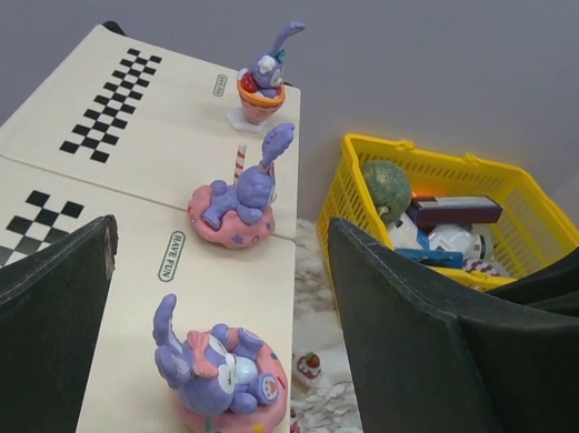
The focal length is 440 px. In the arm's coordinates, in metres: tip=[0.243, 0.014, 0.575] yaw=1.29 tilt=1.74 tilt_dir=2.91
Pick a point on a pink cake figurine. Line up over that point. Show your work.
Pink cake figurine: at (226, 376)
Going straight down, the gripper lands at: (176, 341)
Offset right in the picture ≈ 0.026 m
Offset up in the picture ≈ -0.009 m
Picture right, in the arm's axes = (cos(yaw), sin(yaw)) = (cos(1.29), sin(1.29)) = (0.277, 0.961)
Picture up, in the arm's axes = (-sin(yaw), cos(yaw)) = (-0.961, 0.277)
Move = offset right · picture right + offset up · picture up = 0.026 · (0.277, 0.961) + (-0.009) · (-0.961, 0.277) = (0.016, 0.022) m
Target = tip + move = (0.243, 0.014) + (0.016, 0.022) = (0.259, 0.036) m
Distance to move = √(0.016² + 0.022²) = 0.027 m
Already lined up (within 0.02 m)? 0.027 ≥ 0.02, so no
